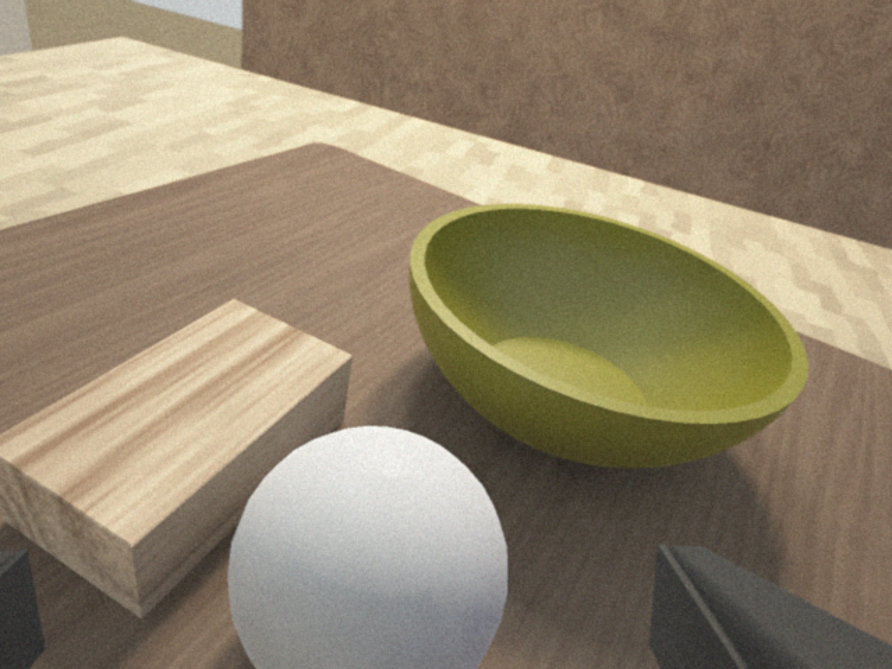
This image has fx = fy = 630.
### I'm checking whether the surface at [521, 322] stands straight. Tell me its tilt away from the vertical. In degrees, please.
50

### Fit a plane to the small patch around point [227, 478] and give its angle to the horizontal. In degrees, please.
90

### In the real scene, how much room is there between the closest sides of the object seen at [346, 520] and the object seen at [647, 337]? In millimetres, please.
30

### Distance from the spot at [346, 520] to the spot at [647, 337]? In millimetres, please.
179

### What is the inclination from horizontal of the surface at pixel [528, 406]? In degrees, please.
76

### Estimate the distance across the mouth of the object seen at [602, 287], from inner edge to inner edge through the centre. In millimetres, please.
120

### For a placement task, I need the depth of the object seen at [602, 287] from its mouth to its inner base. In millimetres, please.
44

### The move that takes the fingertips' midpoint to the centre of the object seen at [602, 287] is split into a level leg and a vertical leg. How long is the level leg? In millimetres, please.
145

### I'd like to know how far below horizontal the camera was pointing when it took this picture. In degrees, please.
34

